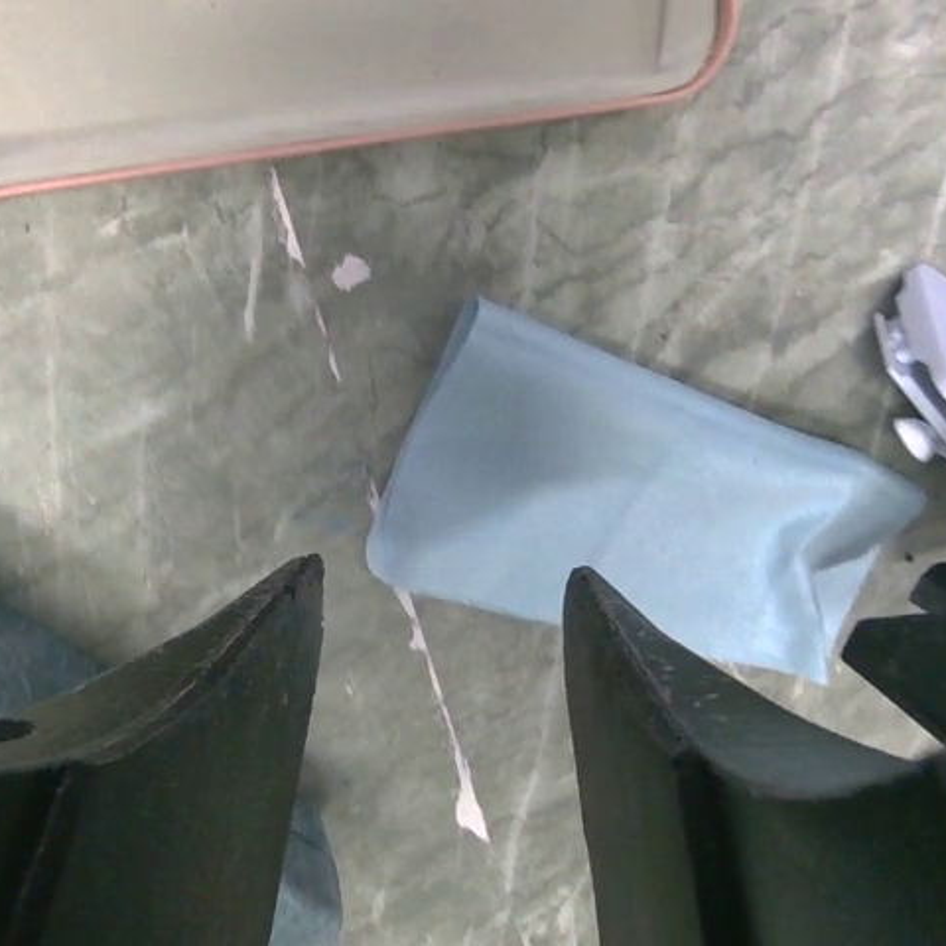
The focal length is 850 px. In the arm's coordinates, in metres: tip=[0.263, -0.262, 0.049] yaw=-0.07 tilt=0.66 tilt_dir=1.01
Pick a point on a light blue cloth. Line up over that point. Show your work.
Light blue cloth: pixel (574, 462)
Spot straight below the gripper: (389, 508)
Offset right in the image ≈ 0.044 m
Offset up in the image ≈ 0.007 m
Image right, in the arm's axes = (cos(yaw), sin(yaw)) = (cos(-0.07), sin(-0.07)) = (0.998, -0.070)
Image up, in the arm's axes = (-sin(yaw), cos(yaw)) = (0.070, 0.998)
Move = offset right × image right + offset up × image up = 0.044 × (0.998, -0.070) + 0.007 × (0.070, 0.998) = (0.044, 0.004) m
New position = tip + move = (0.263, -0.262) + (0.044, 0.004) = (0.307, -0.258) m
Length of the move = √(0.044² + 0.004²) = 0.044 m
Lined up before the move (within 0.02 m)? 0.044 ≥ 0.02, so no
